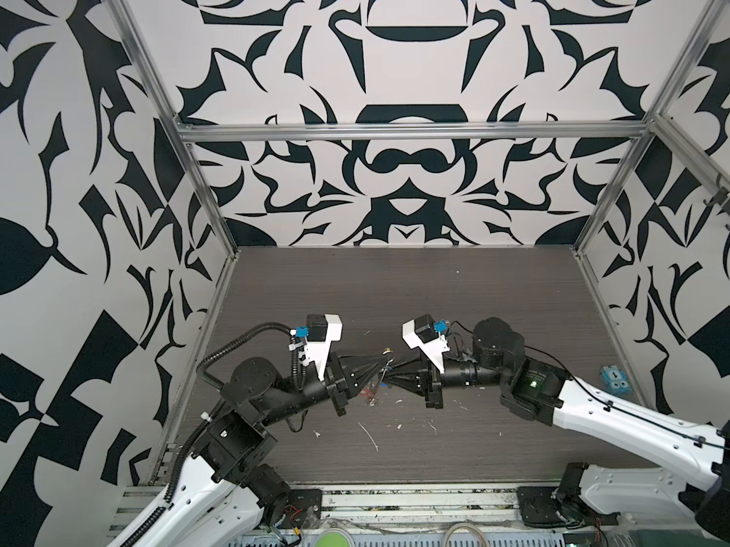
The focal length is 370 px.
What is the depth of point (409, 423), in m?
0.868
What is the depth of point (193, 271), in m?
1.065
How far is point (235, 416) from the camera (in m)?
0.525
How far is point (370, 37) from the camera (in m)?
0.795
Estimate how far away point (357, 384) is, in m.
0.566
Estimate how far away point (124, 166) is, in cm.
78.2
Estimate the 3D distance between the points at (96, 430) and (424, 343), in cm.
65.2
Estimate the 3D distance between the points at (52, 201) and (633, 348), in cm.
134.8
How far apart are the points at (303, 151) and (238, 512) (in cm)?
82.6
